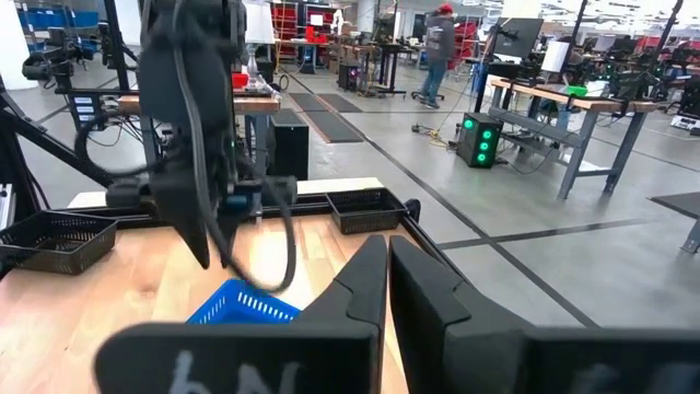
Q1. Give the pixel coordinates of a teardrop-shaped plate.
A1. not found

Q2. I want to know how far the black basket at pixel (55,236) is from the camera. Use metres.
A2. roughly 0.65 m

